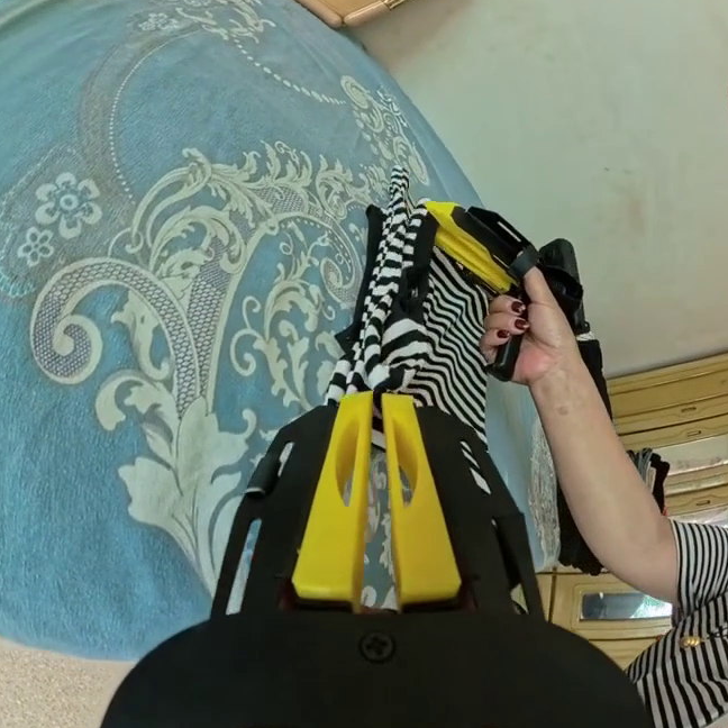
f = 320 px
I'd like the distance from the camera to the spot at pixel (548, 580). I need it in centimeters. 142.5 cm
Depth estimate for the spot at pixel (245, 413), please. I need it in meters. 0.173 m
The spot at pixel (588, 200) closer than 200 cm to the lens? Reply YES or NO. YES
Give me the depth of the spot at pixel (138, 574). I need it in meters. 0.099 m
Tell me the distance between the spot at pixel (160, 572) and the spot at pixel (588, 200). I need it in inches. 51.2 in
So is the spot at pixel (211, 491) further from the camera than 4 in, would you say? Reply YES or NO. YES
